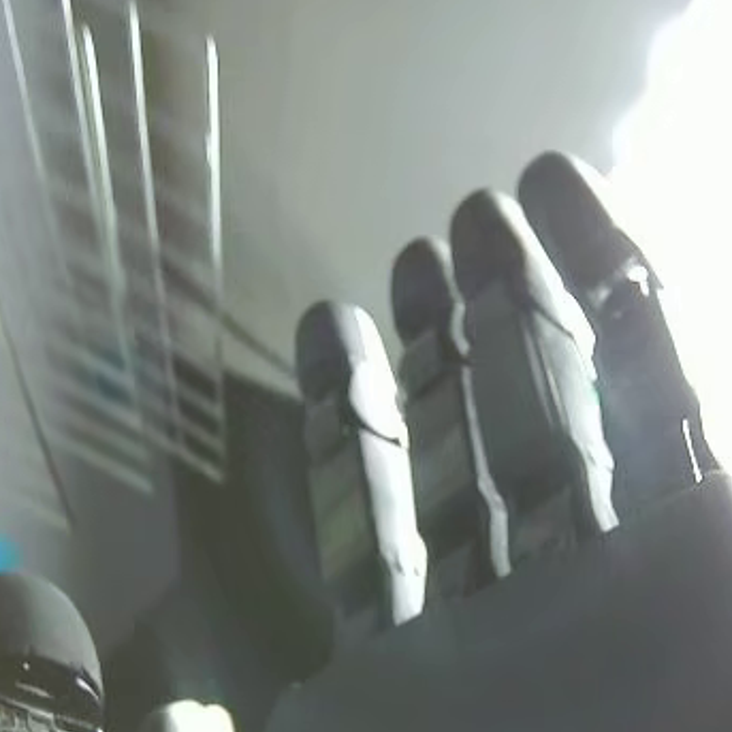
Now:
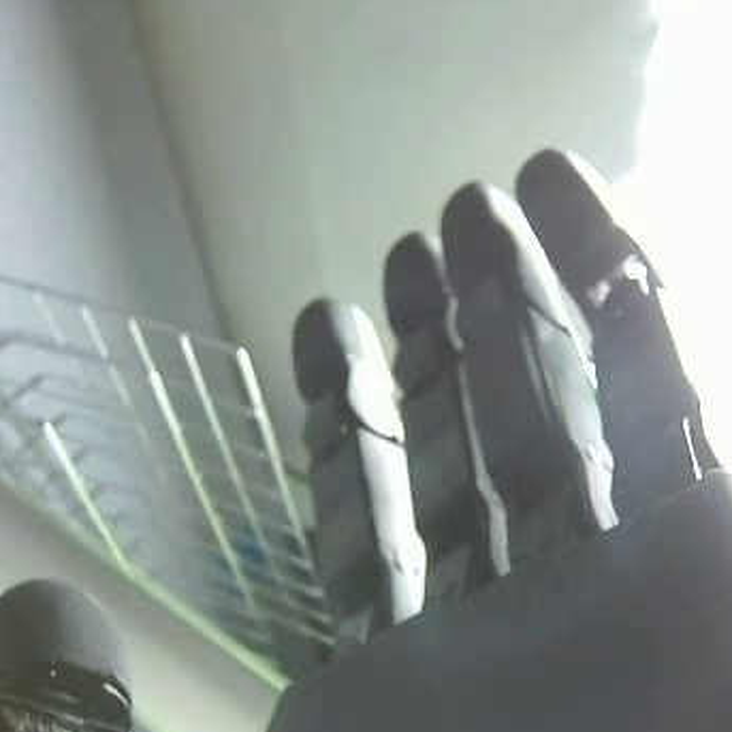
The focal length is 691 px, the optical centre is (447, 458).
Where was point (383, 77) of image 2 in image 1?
out of view
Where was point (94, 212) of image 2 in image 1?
out of view
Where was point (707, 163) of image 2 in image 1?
out of view
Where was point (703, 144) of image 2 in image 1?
out of view
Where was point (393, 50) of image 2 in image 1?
out of view
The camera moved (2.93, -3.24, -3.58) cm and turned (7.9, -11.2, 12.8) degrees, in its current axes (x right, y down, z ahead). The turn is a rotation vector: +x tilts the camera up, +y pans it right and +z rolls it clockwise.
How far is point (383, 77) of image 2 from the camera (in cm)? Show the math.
Match in image 1: out of view, so can't triangulate
Depth ~ 35.5 cm
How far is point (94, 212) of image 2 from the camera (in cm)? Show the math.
Match in image 1: out of view, so can't triangulate
Depth ~ 35.7 cm
